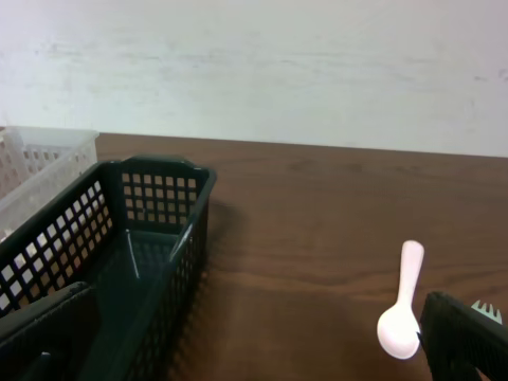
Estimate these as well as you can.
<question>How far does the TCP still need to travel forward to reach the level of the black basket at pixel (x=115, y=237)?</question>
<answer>9.6in</answer>
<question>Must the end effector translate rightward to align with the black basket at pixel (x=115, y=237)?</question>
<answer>no</answer>
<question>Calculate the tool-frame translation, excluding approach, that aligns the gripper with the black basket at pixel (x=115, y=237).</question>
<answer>left: 6.1in and down: 5.2in</answer>
